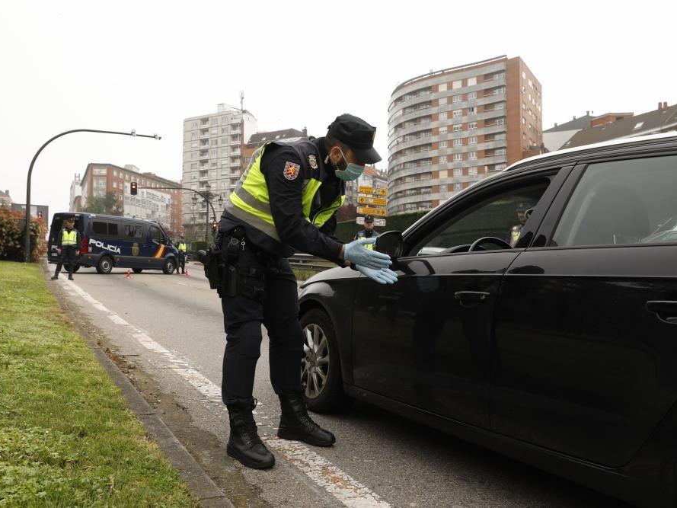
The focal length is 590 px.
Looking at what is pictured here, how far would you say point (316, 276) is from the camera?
397 cm

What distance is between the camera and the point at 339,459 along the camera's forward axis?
306 cm

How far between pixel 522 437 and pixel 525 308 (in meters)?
0.50

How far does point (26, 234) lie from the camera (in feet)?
78.7

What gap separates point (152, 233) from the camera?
78.7 ft

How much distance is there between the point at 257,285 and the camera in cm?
300

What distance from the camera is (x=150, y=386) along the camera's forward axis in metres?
4.52

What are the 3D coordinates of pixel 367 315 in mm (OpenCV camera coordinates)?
(157, 337, 3230)

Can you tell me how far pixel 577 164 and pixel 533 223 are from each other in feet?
1.00

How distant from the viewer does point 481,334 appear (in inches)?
97.4

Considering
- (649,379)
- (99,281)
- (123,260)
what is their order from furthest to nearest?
(123,260)
(99,281)
(649,379)

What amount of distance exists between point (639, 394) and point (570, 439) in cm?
34

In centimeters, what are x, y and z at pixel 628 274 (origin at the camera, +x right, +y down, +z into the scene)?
(97, 7, 201)

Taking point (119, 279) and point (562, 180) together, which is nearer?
point (562, 180)

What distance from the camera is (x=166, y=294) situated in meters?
13.8

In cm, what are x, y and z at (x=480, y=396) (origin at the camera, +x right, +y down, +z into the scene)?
(59, 59, 248)

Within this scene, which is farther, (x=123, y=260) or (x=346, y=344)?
(x=123, y=260)

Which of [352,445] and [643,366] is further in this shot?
[352,445]

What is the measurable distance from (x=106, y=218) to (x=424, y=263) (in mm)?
22274

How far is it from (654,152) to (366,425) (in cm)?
224

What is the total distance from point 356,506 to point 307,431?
81 centimetres

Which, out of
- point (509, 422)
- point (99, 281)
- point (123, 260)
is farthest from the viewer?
point (123, 260)

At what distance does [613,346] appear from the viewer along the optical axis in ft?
6.54
